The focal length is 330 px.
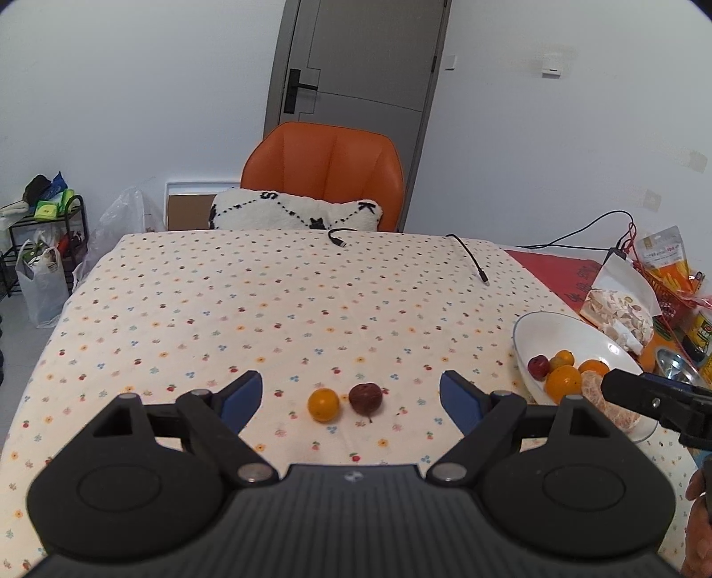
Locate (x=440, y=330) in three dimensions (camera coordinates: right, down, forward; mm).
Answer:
(96, 37, 360)

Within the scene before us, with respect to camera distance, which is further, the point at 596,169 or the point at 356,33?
the point at 356,33

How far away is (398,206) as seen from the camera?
887 mm

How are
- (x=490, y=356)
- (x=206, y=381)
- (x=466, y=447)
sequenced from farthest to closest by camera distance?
(x=490, y=356) → (x=206, y=381) → (x=466, y=447)

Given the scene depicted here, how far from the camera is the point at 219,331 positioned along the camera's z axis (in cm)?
29.7

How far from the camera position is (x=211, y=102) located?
1.283 m

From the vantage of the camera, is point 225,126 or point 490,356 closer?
point 490,356

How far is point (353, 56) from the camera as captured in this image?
134.9cm

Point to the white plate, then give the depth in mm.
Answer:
[556,331], 353 mm

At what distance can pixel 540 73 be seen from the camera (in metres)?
0.894

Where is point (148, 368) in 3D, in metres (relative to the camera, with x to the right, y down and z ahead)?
(-0.173, 0.060, 0.237)

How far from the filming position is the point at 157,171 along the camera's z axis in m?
1.365

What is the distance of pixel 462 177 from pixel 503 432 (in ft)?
5.138

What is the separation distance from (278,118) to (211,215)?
88.7 cm

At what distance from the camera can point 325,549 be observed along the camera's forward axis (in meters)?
0.040

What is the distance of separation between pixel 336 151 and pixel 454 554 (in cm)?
101.4

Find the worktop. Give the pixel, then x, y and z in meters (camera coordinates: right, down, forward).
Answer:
(266, 303), at (-0.094, 0.006, 0.349)

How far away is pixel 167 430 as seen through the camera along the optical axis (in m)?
0.086

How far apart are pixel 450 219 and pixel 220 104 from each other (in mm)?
1263
